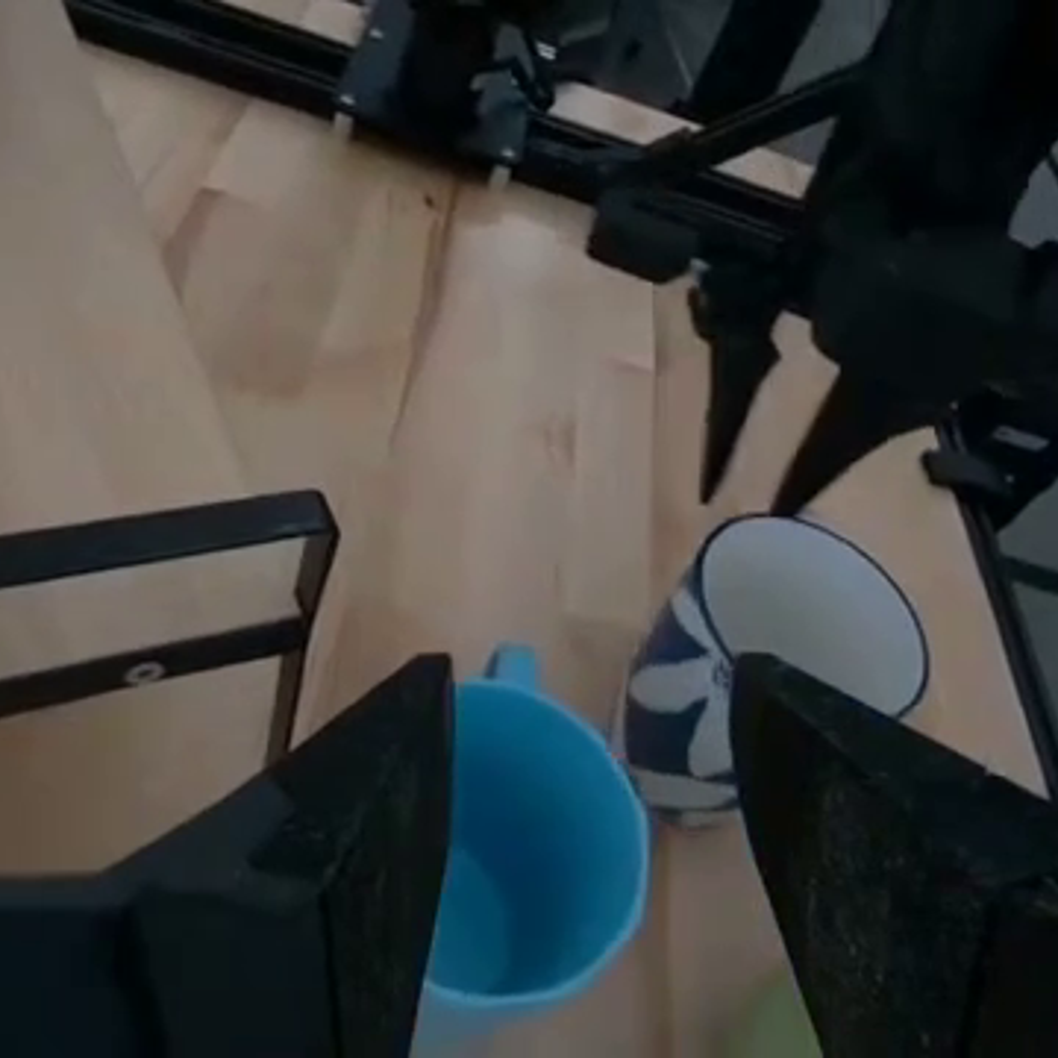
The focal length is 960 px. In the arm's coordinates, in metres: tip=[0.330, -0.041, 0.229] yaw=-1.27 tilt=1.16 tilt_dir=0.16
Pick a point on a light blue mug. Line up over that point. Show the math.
Light blue mug: pixel (518, 853)
Going straight down, the gripper lands at: (432, 966)
Error right in the picture ≈ 0.050 m
Error up in the picture ≈ 0.082 m
Picture right, in the arm's axes = (cos(yaw), sin(yaw)) = (cos(-1.27), sin(-1.27)) = (0.296, -0.955)
Picture up, in the arm's axes = (-sin(yaw), cos(yaw)) = (0.955, 0.296)
Move = error right · picture right + error up · picture up = 0.050 · (0.296, -0.955) + 0.082 · (0.955, 0.296) = (0.093, -0.023) m
Target = tip + move = (0.330, -0.041) + (0.093, -0.023) = (0.423, -0.064) m
Length of the move = √(0.093² + (-0.023)²) = 0.096 m
Lined up already (within 0.02 m)? 0.096 ≥ 0.02, so no
